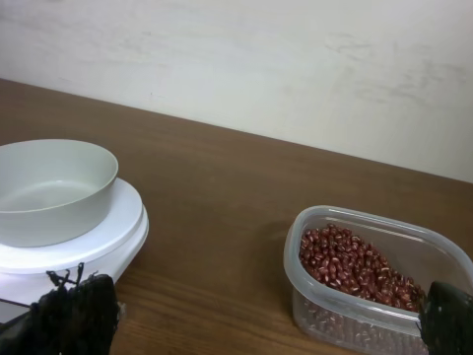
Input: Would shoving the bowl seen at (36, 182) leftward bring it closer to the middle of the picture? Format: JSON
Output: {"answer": "no"}
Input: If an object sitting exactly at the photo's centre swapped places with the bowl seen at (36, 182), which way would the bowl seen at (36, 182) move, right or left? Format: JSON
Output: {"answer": "right"}
